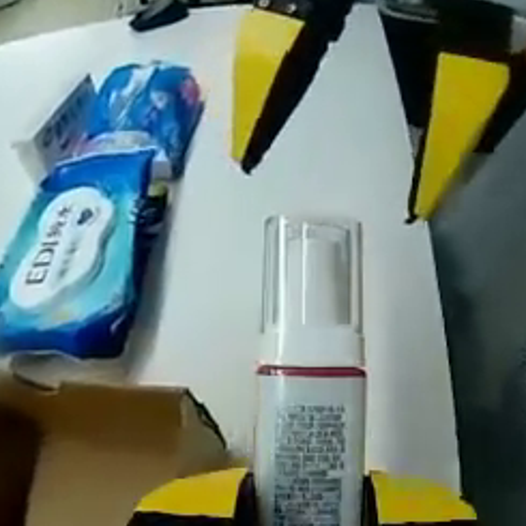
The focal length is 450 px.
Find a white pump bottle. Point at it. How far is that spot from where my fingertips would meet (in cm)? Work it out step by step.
Where the fingertips would meet: pixel (300, 439), depth ≈ 12.4 cm
White pump bottle: pixel (310, 424), depth ≈ 10.2 cm
Ahead = object depth - fingertip depth = 10.2 - 12.4 = -2.2 cm
Right of the fingertips ≈ 0.3 cm
Down from the fingertips ≈ -1.3 cm
Straight-line distance = sqrt(ahead^2 + right^2 + down^2) = sqrt((-2.2)^2 + 0.3^2 + (-1.3)^2) = 2.6 cm
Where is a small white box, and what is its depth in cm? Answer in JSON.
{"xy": [52, 125], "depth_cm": 36.2}
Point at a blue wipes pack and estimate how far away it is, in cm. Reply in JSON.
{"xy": [76, 260], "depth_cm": 27.7}
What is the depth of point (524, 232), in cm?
27.3
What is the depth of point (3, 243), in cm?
34.6
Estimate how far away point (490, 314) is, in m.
0.289
